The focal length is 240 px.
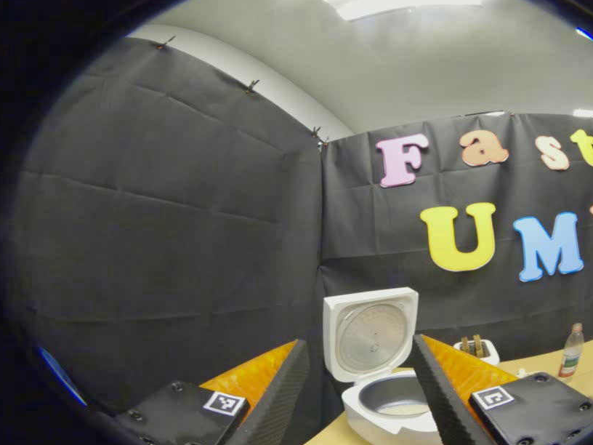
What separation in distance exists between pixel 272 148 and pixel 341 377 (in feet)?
3.771

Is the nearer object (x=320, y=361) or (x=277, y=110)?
(x=320, y=361)

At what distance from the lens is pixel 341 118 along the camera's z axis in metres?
3.163

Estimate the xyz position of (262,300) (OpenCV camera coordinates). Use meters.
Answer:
(-0.155, 0.365, 0.924)

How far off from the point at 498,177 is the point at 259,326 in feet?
4.415

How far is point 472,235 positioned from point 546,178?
572mm

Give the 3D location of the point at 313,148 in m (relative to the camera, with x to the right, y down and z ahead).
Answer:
(0.094, -0.564, 1.494)

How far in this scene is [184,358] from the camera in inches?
23.33

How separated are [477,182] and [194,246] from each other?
124.3 cm

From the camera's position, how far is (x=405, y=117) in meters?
2.784

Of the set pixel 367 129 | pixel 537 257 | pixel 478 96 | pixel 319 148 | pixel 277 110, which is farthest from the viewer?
pixel 367 129

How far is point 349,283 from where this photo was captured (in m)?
1.050

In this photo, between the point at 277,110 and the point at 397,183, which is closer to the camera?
the point at 397,183

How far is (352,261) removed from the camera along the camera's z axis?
1.083m

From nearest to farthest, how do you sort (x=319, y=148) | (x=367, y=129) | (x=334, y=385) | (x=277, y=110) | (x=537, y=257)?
(x=537, y=257), (x=334, y=385), (x=277, y=110), (x=319, y=148), (x=367, y=129)

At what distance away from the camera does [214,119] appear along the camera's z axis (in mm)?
864

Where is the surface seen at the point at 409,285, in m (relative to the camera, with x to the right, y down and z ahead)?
(0.485, 0.313, 0.890)

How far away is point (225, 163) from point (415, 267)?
96.0 cm

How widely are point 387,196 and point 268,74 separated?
81.91 inches

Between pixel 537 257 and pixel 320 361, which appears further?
pixel 320 361

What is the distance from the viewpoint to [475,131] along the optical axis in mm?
897

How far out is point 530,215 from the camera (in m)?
0.636

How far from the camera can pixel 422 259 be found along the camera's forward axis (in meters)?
0.893
